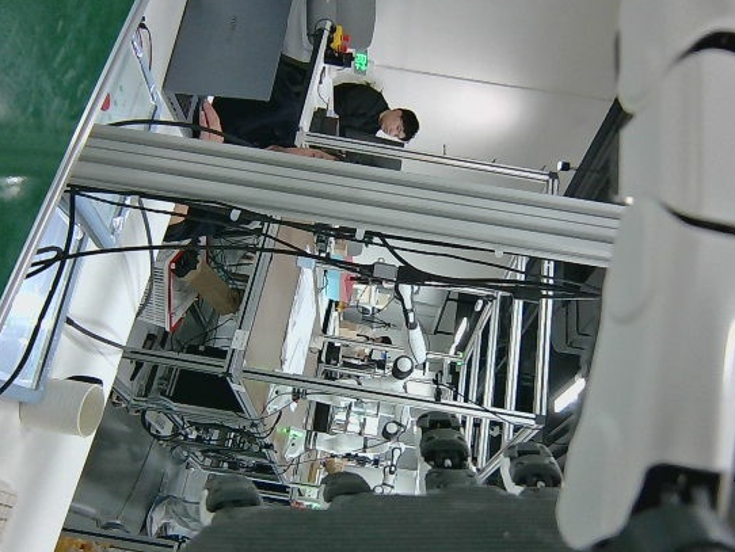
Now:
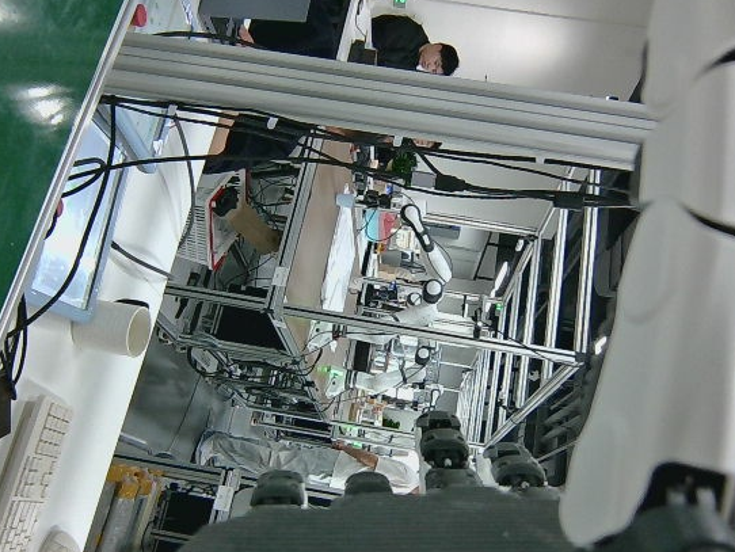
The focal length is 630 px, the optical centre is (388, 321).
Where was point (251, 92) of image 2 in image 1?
[216, 186]
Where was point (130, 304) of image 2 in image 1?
[83, 381]
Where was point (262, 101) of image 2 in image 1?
[227, 194]
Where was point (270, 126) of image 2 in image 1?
[233, 217]
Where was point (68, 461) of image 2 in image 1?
[10, 549]
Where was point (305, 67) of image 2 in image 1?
[272, 161]
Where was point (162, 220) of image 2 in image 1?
[119, 292]
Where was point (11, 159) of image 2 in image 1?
out of view
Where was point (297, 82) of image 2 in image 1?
[262, 176]
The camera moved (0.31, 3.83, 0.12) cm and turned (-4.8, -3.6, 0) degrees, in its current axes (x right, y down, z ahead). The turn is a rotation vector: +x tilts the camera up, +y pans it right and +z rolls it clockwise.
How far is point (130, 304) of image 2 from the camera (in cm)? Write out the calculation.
Match in image 1: (83, 381)
Lens distortion: small
Without the rotation = (83, 381) rotated by (4.8, 3.6, 0) degrees = (132, 327)
Disparity in y = 327 - 304 = 23 px
Pixels from centre = 327 - 321 = 6 px
Depth = (focal length · move down - pixels from centre · move ahead) / disparity = (630 · 3.83 - 6 · 0.12) / 23 = (2412.9 - 0.72) / 23 = 2412.18 / 23 = 104.9 cm
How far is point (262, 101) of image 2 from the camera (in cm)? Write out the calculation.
Match in image 1: (227, 194)
Lens distortion: small
Without the rotation = (227, 194) rotated by (4.8, 3.6, 0) degrees = (266, 140)
Disparity in y = 140 - 101 = 39 px
Pixels from centre = 140 - 321 = -181 px
Depth = (focal length · move down - pixels from centre · move ahead) / disparity = (630 · 3.83 - (-181) · 0.12) / 39 = (2412.9 - (-21.72)) / 39 = 2434.62 / 39 = 62.4 cm
